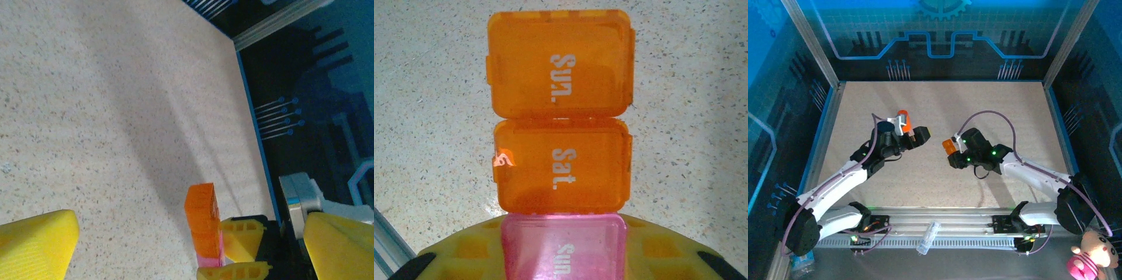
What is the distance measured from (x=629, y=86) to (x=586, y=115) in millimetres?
14

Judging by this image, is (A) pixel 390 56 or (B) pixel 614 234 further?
(A) pixel 390 56

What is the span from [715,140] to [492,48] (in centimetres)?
18.7

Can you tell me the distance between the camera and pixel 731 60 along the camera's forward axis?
0.617ft

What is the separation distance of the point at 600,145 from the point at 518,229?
0.036 m

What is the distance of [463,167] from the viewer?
0.250 meters

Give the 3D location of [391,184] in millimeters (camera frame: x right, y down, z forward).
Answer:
(-210, 52, 278)

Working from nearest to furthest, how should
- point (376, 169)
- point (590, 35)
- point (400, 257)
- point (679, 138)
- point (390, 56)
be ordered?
point (590, 35)
point (679, 138)
point (400, 257)
point (376, 169)
point (390, 56)

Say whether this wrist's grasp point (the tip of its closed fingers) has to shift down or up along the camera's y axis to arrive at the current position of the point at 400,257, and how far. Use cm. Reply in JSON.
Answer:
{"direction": "down", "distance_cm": 9.6}

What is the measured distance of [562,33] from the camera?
0.060m

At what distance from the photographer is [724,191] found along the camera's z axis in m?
0.175

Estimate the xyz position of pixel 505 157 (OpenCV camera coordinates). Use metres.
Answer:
(-0.016, 0.004, 0.067)

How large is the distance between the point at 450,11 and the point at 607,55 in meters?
0.320

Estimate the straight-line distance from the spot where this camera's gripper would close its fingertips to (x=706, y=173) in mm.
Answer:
144

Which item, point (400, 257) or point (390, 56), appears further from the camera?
point (390, 56)

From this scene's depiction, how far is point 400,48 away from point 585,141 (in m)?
0.364

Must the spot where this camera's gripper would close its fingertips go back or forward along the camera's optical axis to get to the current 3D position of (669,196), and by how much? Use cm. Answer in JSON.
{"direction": "forward", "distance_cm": 9.2}

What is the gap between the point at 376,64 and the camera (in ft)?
1.063

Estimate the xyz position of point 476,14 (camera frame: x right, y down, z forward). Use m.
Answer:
(-0.107, -0.160, 0.283)

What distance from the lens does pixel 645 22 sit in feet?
0.706

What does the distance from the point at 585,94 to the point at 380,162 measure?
0.332 meters

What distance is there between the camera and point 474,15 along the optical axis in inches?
11.14

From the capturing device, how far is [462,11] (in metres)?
0.290

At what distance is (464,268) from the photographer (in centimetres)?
5.7

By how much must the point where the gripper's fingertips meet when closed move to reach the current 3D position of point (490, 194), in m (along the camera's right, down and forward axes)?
(-0.075, 0.019, 0.142)

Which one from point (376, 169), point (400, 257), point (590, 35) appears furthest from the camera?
point (376, 169)

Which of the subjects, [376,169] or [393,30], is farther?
[393,30]
